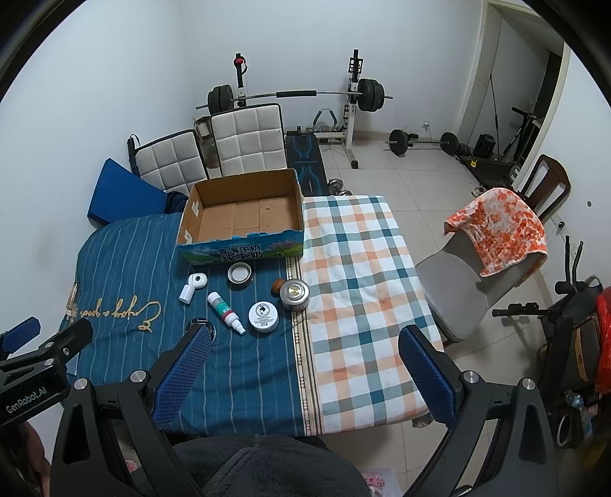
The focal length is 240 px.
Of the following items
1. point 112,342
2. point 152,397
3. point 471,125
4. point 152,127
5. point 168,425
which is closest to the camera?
point 152,397

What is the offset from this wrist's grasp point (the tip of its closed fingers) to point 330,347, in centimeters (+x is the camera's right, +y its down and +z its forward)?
(6.1, 16.6, 38.5)

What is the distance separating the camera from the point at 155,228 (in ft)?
2.33

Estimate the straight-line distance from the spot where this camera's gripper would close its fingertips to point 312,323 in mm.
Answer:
434

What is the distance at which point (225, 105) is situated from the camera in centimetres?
156.3

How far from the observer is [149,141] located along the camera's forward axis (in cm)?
110.2

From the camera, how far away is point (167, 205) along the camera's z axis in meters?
1.09

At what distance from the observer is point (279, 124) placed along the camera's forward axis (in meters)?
1.16

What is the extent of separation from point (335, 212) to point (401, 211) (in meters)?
1.25

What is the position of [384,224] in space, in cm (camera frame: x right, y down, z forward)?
(25.7, -11.0, 71.0)

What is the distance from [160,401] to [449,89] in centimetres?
314.1

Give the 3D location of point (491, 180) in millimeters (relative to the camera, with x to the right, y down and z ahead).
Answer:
(2208, -927, 1995)

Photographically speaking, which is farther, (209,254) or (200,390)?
(209,254)

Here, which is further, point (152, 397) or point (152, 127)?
point (152, 127)

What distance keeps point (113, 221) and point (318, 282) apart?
0.91 m

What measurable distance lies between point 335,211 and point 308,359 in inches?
18.12

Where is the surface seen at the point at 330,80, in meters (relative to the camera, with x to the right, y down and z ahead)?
(0.258, -1.728, 1.780)

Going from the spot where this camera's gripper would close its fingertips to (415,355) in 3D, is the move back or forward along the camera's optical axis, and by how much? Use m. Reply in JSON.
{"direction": "back", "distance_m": 0.034}

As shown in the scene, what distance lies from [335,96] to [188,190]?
5.580ft

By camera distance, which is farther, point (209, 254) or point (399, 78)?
point (399, 78)

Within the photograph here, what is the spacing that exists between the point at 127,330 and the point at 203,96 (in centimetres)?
219.1

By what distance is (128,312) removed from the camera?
1.791 ft

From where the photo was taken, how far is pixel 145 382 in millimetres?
65

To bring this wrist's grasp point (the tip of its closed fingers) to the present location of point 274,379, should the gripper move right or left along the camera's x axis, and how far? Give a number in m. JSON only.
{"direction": "left", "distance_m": 0.066}

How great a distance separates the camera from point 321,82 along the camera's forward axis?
1790 mm

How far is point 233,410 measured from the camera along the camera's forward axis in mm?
426

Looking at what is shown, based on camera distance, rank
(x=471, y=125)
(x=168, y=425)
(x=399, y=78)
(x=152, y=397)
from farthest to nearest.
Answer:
(x=471, y=125) → (x=399, y=78) → (x=168, y=425) → (x=152, y=397)
